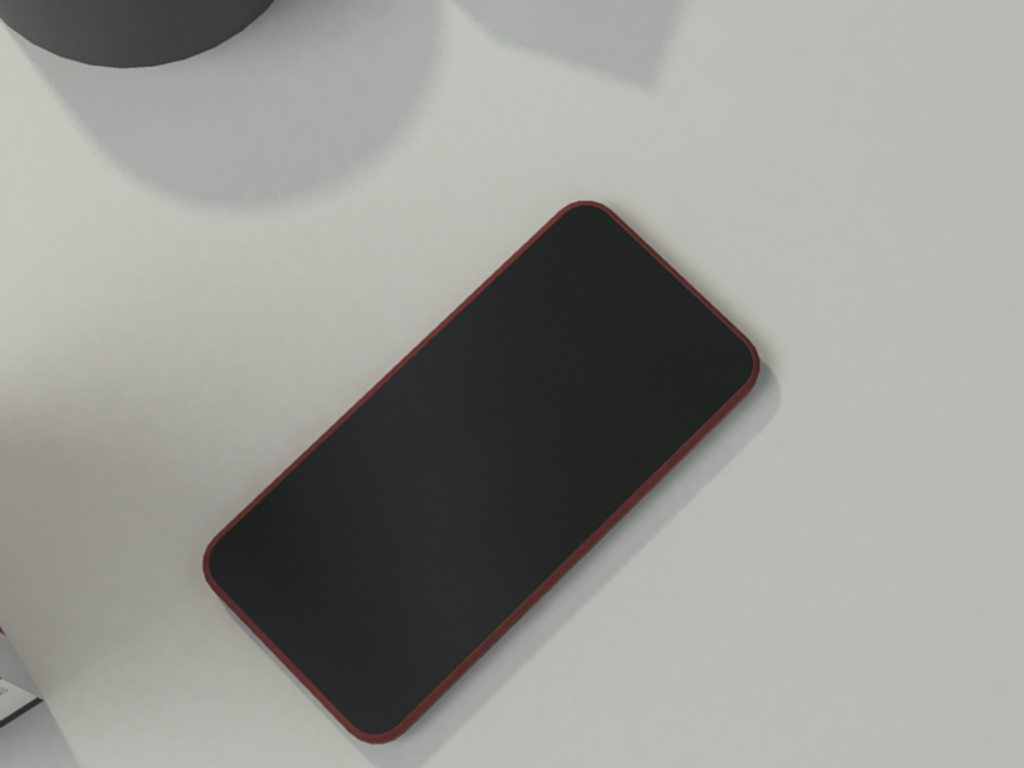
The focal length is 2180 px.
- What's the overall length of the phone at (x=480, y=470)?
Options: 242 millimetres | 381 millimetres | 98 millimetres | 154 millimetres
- 154 millimetres
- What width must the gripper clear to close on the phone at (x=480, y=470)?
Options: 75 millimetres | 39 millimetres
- 75 millimetres
